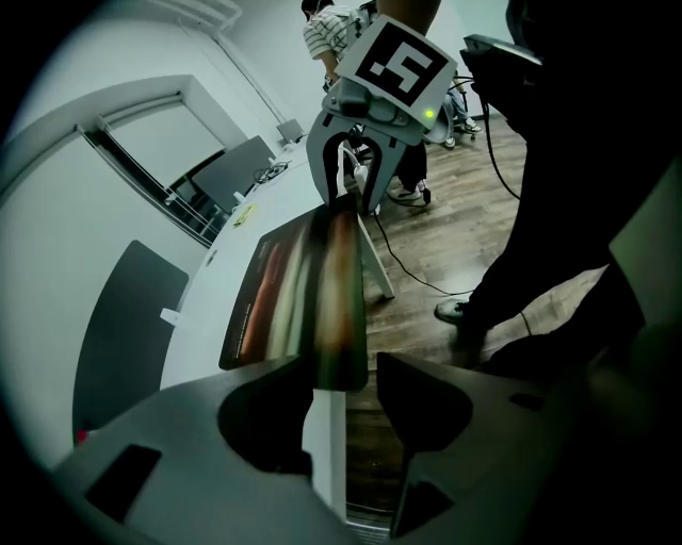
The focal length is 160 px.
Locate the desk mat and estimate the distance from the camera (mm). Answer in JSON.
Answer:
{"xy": [289, 299], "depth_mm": 162}

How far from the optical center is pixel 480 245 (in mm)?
806

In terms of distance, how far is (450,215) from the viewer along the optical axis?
3.295 ft

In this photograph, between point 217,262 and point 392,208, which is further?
point 392,208

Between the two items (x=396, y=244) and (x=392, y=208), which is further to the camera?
(x=392, y=208)

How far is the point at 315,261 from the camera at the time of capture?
0.175 meters

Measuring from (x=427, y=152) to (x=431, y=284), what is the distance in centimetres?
176.1

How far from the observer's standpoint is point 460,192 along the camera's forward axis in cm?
105.7

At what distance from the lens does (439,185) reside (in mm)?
1193

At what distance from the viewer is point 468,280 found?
761mm

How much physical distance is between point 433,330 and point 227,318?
87.8 centimetres

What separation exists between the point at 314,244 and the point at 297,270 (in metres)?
0.040

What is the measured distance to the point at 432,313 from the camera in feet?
2.617

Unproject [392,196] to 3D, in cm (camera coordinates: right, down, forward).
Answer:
(44.9, -72.0, 134.6)

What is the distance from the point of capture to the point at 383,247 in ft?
3.698

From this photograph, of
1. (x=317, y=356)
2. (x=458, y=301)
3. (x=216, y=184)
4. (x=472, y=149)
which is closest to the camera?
(x=317, y=356)

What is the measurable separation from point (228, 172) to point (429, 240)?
1.265 meters

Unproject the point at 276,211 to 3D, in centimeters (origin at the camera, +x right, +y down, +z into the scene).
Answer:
(-15.7, -15.1, 34.9)
